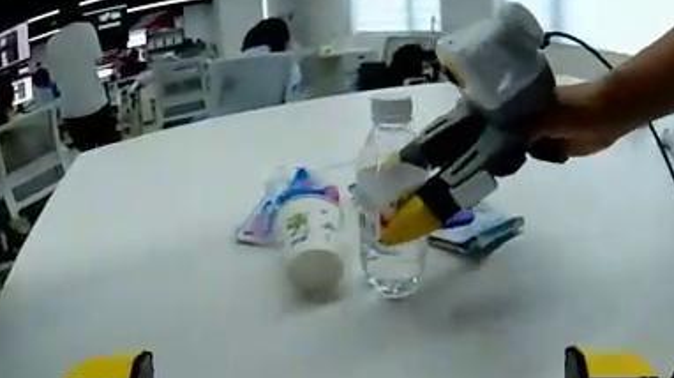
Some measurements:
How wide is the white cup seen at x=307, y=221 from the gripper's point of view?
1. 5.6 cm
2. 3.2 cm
1
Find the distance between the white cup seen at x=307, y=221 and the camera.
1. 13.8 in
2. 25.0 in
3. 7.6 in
1
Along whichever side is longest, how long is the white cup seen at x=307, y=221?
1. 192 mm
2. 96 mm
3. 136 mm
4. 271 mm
2
